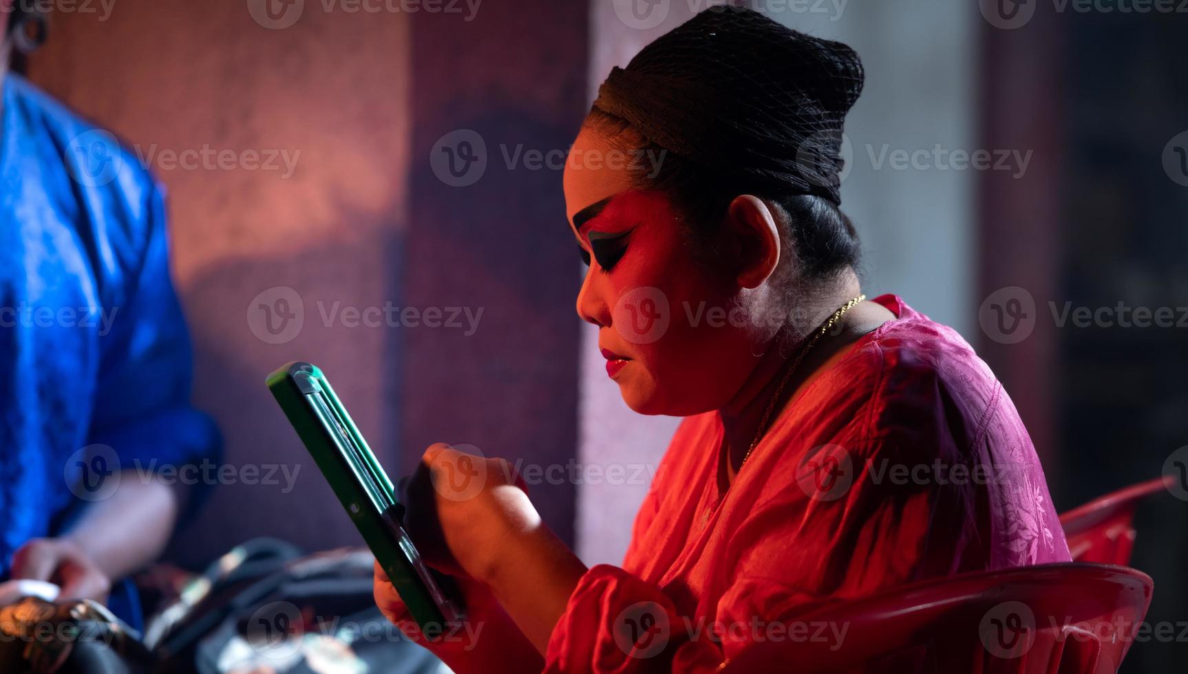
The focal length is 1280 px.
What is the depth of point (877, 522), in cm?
68.3
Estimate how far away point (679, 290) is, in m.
0.773
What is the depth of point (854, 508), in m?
0.681
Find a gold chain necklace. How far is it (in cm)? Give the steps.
Position in the image: (793, 369)
Endpoints: (739, 469), (860, 294)
Apparent size = √((860 - 739)² + (469 - 294)²) = 213 px
True size ≈ 13.5 cm
Distance from the camera = focal length · true size / apparent size = 1280 · 13.5 / 213 = 81.1 cm
